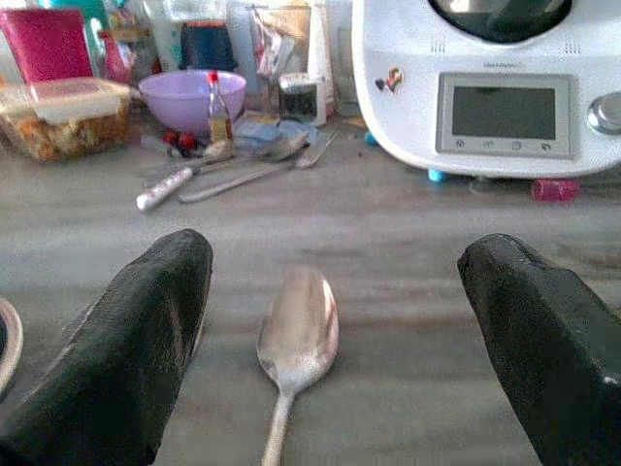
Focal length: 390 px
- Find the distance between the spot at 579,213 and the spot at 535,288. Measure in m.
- 0.306 m
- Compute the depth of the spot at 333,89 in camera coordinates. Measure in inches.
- 22.7 in
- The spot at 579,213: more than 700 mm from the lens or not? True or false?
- false
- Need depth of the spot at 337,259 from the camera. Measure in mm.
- 263 mm
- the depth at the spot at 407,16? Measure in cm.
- 39.2 cm
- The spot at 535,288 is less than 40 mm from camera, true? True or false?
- false
